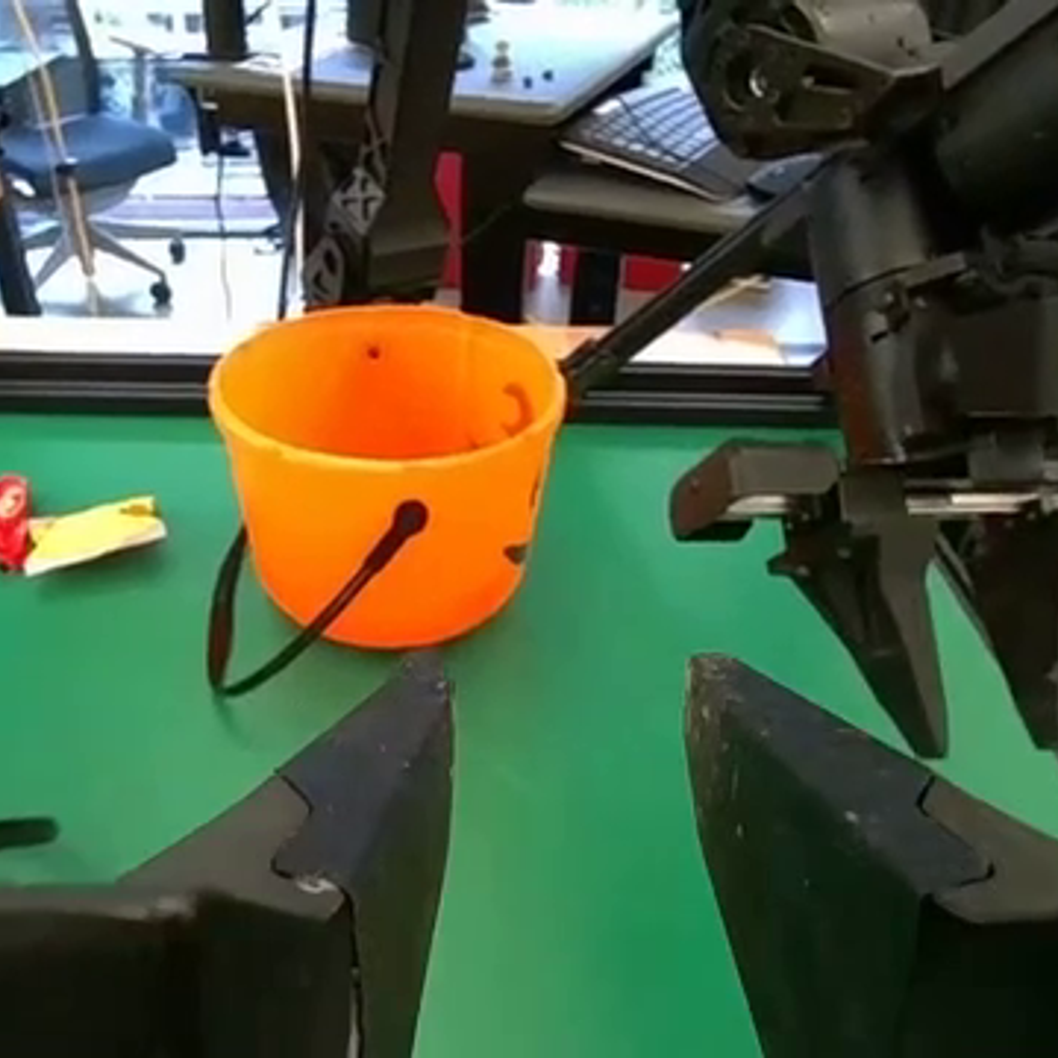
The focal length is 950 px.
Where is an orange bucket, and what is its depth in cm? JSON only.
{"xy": [389, 407], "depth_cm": 57.6}
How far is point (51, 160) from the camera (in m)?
2.273
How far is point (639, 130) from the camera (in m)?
0.991
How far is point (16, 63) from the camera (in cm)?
207.3
